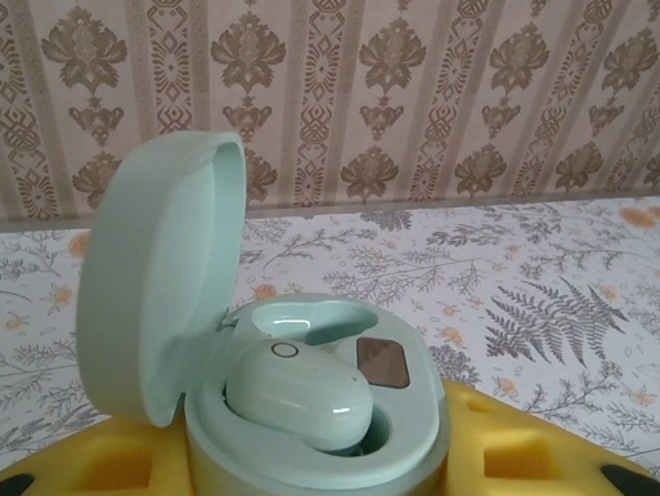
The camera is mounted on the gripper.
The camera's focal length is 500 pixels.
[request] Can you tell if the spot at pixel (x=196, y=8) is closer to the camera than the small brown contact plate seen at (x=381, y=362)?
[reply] no
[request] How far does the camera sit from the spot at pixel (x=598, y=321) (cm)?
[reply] It's 47.4 cm away.
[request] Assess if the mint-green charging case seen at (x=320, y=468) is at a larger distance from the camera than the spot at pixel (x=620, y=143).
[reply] no
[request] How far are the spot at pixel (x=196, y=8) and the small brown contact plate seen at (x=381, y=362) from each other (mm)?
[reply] About 421 mm.
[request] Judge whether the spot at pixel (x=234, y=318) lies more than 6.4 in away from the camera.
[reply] no
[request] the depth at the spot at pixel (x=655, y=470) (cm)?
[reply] I'd estimate 36.8 cm.
